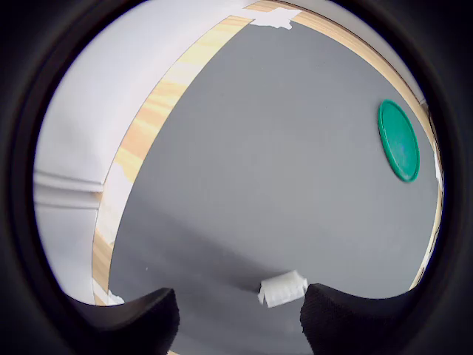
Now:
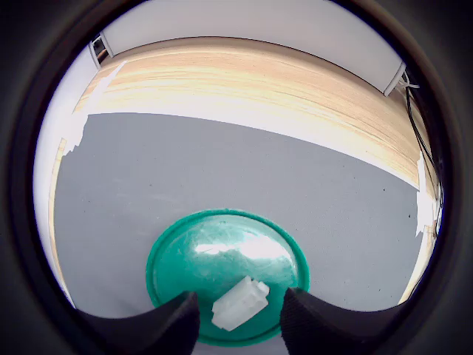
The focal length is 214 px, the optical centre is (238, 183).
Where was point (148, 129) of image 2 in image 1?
[357, 59]
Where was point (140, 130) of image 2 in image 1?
[353, 56]
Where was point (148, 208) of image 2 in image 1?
[371, 89]
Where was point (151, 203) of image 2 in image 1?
[372, 88]
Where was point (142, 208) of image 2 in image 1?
[368, 87]
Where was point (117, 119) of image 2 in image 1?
[332, 41]
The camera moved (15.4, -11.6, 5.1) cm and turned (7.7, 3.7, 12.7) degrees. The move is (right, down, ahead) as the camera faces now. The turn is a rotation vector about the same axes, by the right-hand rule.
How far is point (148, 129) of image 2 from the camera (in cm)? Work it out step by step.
Same point in image 1: (357, 59)
Lens distortion: too large to triangulate
Depth by eye ≈ 11.9 cm
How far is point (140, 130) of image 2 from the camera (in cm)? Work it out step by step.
Same point in image 1: (353, 56)
Lens distortion: too large to triangulate
Depth by eye ≈ 11.9 cm
